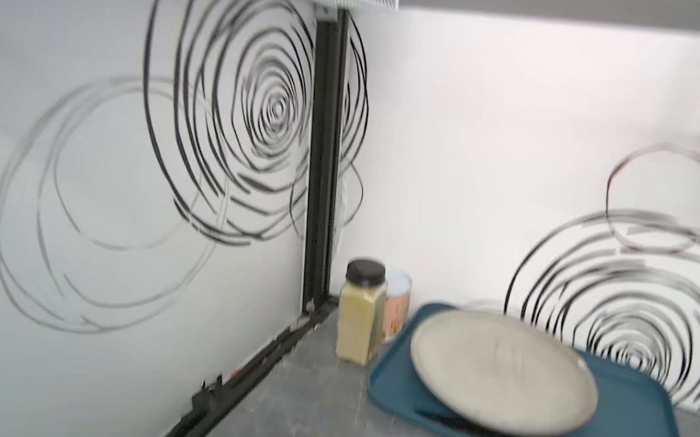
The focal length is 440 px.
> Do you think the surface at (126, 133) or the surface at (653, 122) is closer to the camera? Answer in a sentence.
Pretty sure it's the surface at (126, 133).
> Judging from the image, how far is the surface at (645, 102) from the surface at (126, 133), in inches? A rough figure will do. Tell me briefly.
Somewhere around 20 inches.
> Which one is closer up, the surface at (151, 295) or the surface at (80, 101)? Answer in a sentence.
The surface at (80, 101) sits closer.
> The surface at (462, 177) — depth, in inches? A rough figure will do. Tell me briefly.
22 inches from the camera.
